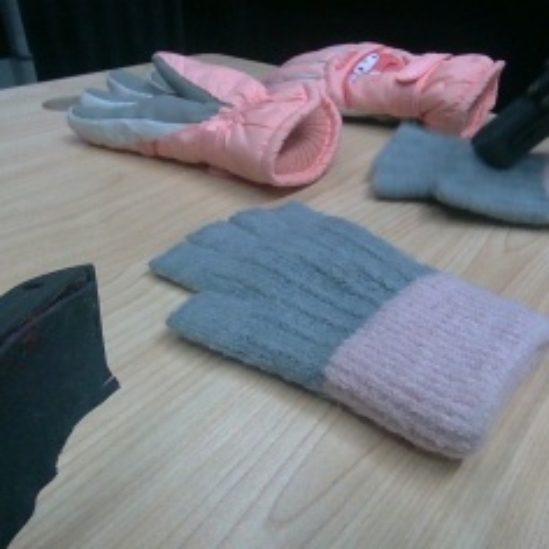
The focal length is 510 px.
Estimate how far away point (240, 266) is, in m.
0.217
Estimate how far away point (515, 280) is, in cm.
23.8
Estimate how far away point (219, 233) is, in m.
0.240
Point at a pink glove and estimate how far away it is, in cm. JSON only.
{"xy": [433, 89], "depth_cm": 37.5}
